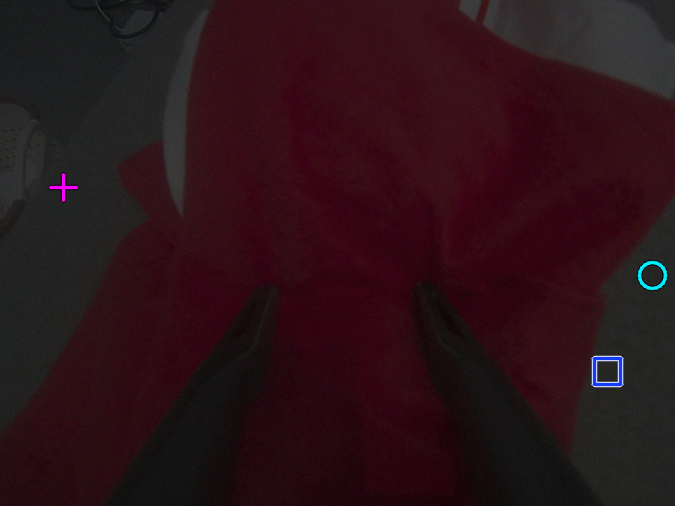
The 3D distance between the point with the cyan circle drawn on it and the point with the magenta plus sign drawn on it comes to 245 mm.
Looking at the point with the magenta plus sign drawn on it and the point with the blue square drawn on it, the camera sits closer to the point with the blue square drawn on it.
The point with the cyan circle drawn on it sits 117 mm from the camera.
